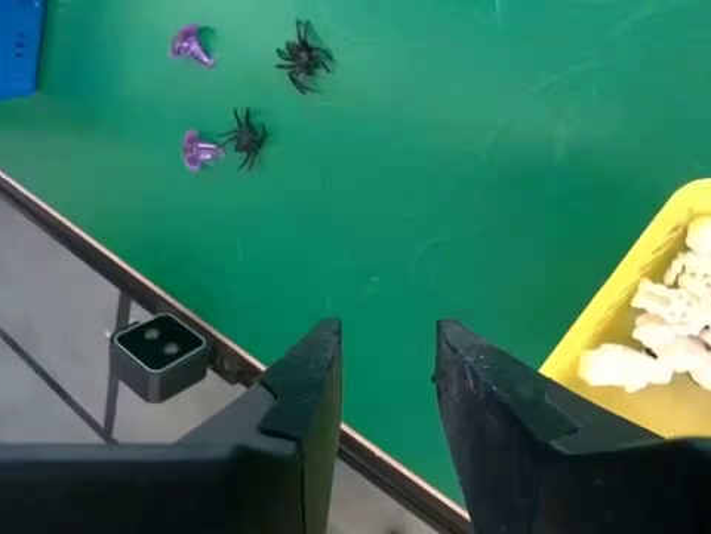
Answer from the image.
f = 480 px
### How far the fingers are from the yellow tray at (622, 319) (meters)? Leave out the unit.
0.119

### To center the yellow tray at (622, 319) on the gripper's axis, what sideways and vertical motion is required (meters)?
0.093 to the right, then 0.029 down

